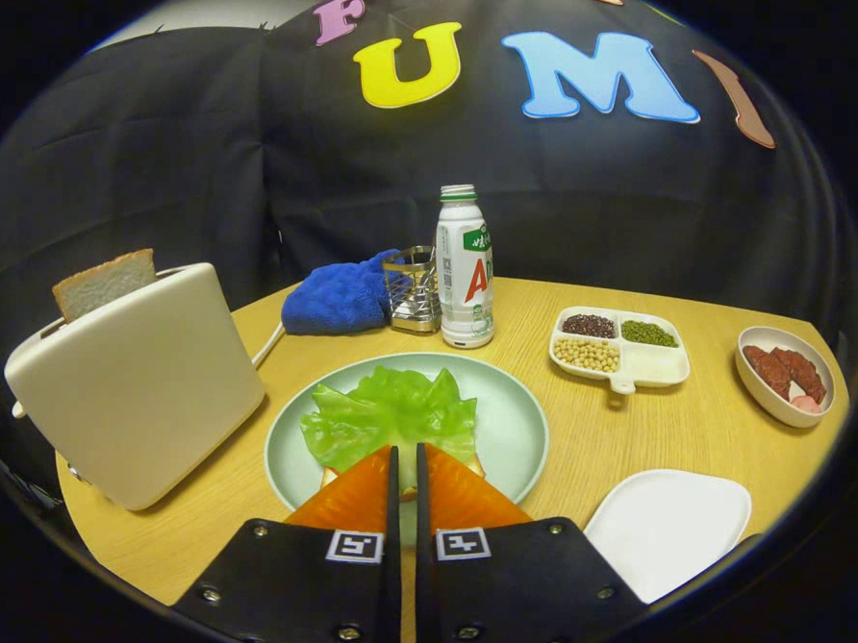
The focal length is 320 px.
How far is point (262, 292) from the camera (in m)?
1.05
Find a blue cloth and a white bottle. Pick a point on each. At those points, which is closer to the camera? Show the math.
Blue cloth: at (339, 298), depth ≈ 43.4 cm
White bottle: at (466, 269), depth ≈ 32.5 cm
Comparison: 32.5 < 43.4
Closer: white bottle
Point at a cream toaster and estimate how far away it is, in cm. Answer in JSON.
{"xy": [146, 389], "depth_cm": 16.1}
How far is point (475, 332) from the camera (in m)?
0.36
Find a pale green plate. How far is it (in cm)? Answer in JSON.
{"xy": [517, 418], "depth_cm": 22.2}
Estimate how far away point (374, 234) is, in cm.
78.4
